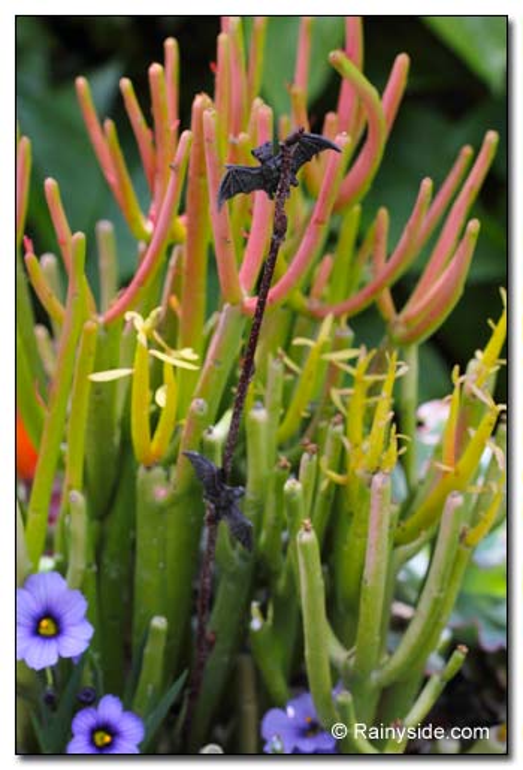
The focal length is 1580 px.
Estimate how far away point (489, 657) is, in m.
0.529
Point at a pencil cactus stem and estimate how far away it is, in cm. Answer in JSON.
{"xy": [56, 407], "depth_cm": 41.9}
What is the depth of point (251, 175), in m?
0.368
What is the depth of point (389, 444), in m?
0.420
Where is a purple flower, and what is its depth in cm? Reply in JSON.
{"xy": [50, 621], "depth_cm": 42.2}
